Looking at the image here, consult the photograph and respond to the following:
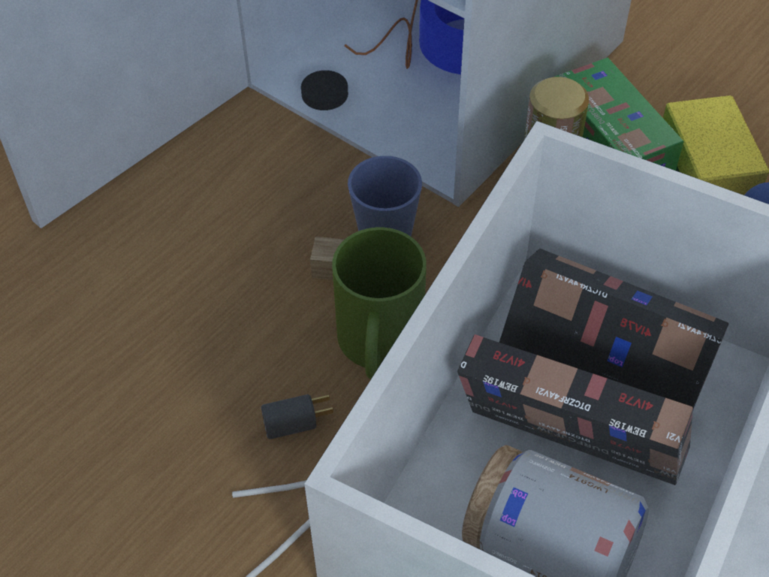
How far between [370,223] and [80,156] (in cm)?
29.1

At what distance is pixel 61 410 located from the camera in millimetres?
984

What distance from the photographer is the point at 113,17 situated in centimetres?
102.1

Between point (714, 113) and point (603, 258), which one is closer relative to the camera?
point (603, 258)

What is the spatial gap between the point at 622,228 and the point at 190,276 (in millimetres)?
400

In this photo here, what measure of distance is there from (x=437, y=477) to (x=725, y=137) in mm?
457

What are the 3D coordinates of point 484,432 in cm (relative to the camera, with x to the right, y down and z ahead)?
(8.4, 12.2, 96.4)

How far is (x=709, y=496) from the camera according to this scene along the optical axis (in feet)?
3.039

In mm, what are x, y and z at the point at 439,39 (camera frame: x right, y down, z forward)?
(58, -262, 1201)

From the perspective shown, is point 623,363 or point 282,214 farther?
point 282,214

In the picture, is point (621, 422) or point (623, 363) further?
point (623, 363)

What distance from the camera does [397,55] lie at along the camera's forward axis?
1.245 m

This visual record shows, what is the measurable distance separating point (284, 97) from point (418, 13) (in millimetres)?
197

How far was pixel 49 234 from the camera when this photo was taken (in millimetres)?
1104

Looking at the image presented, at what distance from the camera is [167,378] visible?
39.51 inches

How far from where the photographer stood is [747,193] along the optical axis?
107.2 centimetres

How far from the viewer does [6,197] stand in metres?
1.133
